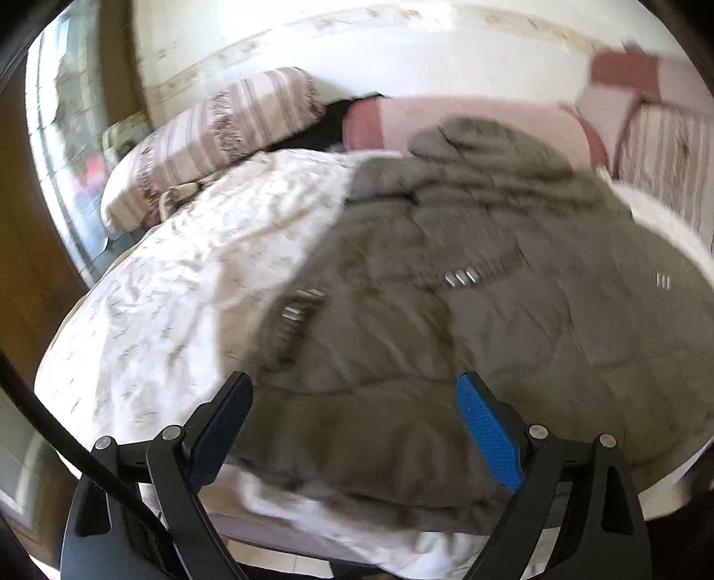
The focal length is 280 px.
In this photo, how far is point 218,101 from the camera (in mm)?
608

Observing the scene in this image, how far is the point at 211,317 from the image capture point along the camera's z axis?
20.8cm

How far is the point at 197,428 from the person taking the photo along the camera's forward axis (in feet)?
0.220

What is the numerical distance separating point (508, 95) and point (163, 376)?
1187 millimetres

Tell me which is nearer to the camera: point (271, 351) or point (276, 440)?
point (276, 440)

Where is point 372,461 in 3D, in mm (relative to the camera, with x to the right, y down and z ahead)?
(8, 71, 103)

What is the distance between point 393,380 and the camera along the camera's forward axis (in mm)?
139

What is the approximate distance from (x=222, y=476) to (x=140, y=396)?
4.66 inches

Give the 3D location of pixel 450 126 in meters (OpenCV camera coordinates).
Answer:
(0.171, -0.310, 0.404)

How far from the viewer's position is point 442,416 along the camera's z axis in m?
0.119

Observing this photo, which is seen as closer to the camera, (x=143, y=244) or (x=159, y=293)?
(x=159, y=293)

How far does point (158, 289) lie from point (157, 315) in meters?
0.074

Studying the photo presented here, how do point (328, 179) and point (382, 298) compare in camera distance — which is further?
point (328, 179)

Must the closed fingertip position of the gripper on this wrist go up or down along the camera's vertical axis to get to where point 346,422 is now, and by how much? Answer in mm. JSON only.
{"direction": "down", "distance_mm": 23}

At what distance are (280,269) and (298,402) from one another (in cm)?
19.8

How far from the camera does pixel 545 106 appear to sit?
21.32 inches

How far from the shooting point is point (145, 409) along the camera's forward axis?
0.152m

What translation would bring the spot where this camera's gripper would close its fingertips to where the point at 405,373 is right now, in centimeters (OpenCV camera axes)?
(2.7, 0.5, 1.1)

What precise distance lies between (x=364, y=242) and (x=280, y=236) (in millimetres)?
163

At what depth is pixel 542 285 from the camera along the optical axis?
0.569 ft

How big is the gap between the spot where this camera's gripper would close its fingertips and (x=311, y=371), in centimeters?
2.8

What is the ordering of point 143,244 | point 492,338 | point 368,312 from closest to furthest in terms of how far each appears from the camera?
point 492,338
point 368,312
point 143,244

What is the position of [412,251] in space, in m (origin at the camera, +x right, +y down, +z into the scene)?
(0.051, -0.041, 0.239)

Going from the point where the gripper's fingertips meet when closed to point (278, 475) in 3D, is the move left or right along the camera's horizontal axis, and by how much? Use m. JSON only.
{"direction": "left", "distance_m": 0.035}

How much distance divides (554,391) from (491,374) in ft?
0.125

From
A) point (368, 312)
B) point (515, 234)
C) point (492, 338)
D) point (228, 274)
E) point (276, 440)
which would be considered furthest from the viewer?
point (228, 274)

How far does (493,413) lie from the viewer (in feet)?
0.250
